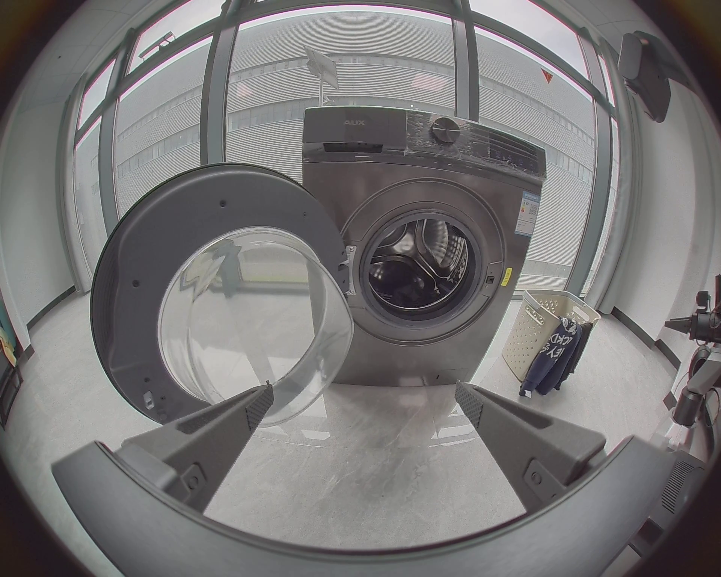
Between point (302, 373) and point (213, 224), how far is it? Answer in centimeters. Approximately 30.1 centimeters
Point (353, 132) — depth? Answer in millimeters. Approximately 321 millimeters
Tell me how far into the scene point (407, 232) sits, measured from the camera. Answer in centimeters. Approximately 68.0 centimeters
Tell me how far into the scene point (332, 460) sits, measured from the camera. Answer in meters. Approximately 0.445 meters
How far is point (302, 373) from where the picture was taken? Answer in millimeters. Approximately 357 millimeters
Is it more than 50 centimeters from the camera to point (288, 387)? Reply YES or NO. NO
